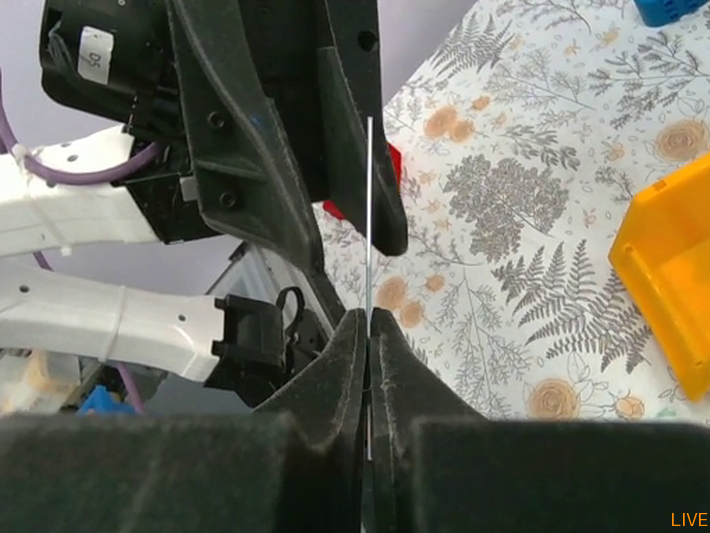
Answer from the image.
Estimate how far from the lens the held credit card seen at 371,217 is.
6.5 inches or so.
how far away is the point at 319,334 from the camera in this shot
About 24.8 inches from the camera.
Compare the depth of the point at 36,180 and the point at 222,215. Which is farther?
The farther one is the point at 36,180.
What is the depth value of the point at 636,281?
The camera is 14.5 inches from the point at 636,281.
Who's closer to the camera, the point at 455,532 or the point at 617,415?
The point at 455,532 is the nearer one.
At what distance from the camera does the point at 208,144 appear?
Around 7.8 inches.
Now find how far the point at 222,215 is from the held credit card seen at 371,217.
Looks like 2.6 inches.
